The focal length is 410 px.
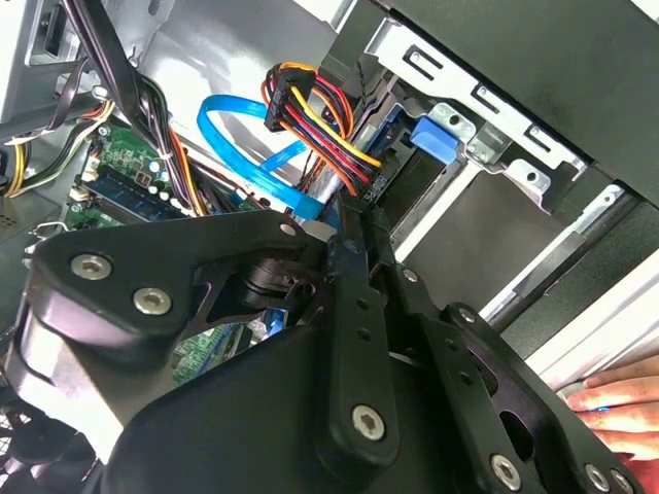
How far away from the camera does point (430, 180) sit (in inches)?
6.16

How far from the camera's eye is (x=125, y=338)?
0.067 m

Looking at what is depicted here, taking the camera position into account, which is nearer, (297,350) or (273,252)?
(297,350)

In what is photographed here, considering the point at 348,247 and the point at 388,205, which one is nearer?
the point at 348,247

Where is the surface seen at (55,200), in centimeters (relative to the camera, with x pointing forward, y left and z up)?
(33.5, 22.6, 3.6)

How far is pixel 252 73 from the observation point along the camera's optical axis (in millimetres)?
288

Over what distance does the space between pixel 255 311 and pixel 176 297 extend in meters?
0.039

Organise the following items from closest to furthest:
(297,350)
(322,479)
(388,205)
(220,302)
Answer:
(322,479), (297,350), (220,302), (388,205)

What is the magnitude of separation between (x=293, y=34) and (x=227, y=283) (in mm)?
225

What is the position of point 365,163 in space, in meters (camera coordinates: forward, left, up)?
(0.151, -0.014, 0.030)

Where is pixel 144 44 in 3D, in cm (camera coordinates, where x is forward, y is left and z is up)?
(22.8, 10.3, 11.2)

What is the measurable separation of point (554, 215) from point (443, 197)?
0.039 metres

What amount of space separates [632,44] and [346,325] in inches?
4.46

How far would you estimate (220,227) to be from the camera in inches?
4.02

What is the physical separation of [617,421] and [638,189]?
313 millimetres

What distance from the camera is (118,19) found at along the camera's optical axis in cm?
22.3

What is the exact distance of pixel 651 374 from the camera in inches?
14.29

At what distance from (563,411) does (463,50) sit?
9.9 cm

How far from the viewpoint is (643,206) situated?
13.4cm

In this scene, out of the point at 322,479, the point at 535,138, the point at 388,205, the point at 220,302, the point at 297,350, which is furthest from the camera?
the point at 388,205

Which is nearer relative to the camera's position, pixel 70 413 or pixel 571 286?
pixel 70 413

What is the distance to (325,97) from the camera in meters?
0.191

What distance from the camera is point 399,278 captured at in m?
0.134
